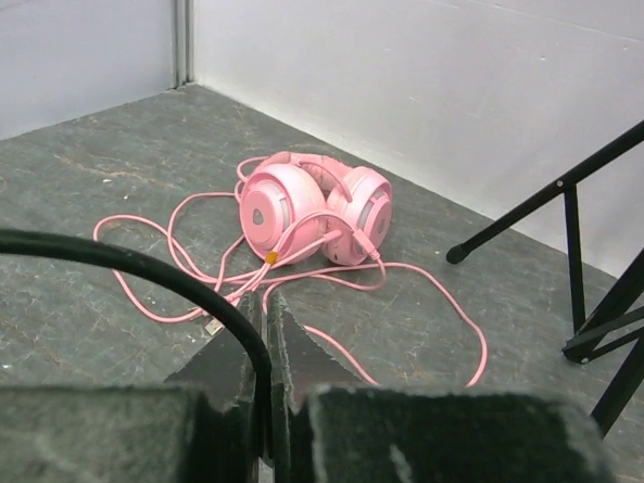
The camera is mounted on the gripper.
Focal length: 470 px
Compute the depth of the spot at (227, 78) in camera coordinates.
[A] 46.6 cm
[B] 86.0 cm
B
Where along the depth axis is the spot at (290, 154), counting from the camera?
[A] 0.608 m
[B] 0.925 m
A
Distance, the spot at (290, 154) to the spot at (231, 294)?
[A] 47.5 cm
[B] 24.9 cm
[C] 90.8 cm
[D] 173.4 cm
B
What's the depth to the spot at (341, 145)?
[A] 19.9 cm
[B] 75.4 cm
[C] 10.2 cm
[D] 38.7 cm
B
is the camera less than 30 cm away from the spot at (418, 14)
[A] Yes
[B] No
B
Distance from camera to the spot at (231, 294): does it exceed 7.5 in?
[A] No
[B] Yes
B
